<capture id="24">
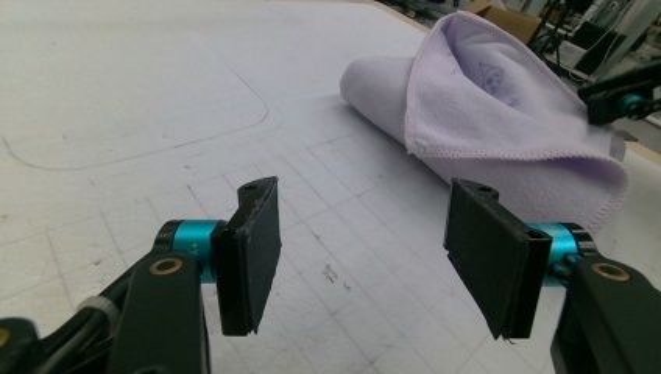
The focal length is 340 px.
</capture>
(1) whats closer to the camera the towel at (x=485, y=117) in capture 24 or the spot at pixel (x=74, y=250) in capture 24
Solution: the spot at pixel (x=74, y=250) in capture 24
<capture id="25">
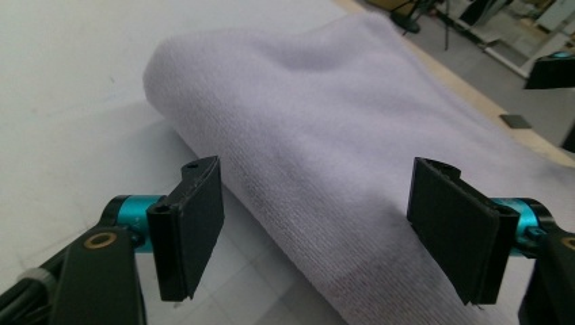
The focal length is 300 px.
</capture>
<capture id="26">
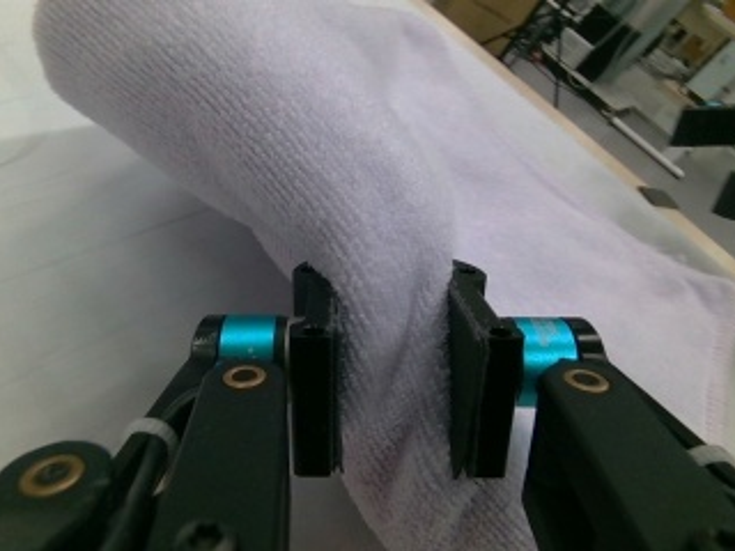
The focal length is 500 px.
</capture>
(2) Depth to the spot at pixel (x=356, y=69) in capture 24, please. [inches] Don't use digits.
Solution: ten inches
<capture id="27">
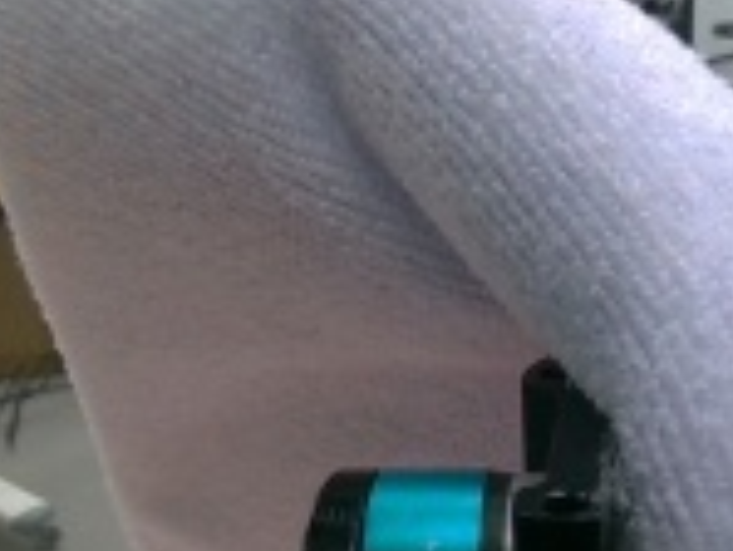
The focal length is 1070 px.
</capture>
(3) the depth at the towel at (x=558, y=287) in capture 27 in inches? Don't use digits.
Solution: three inches
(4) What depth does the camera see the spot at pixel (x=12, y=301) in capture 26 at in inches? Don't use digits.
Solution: four inches
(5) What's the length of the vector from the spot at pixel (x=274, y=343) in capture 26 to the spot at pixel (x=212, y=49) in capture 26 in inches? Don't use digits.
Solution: two inches
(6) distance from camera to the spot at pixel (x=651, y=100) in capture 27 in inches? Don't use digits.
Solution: four inches
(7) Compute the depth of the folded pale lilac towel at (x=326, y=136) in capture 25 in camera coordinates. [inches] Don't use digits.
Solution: four inches
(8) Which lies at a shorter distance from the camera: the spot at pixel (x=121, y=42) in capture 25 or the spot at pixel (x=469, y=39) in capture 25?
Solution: the spot at pixel (x=121, y=42) in capture 25
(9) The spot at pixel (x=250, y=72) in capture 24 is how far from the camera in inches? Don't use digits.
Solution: eleven inches
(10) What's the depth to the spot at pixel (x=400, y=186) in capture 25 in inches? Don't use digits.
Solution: four inches
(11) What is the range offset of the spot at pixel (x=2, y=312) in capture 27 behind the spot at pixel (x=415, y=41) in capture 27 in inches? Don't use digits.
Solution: ninety inches
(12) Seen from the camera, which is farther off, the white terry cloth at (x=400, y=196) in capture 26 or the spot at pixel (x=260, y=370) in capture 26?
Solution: the white terry cloth at (x=400, y=196) in capture 26
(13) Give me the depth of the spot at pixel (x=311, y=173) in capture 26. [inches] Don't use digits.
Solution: four inches
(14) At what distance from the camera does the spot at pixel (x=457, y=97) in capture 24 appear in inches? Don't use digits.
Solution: eight inches
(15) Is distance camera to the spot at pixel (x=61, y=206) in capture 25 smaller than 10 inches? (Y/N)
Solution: Y
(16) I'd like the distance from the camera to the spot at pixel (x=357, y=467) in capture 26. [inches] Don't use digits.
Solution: four inches
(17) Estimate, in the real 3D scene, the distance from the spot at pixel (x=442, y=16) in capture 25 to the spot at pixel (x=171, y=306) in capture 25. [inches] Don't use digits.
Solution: one hundred twenty-three inches
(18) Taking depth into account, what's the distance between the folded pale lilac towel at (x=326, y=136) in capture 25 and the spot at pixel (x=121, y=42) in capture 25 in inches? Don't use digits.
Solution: six inches
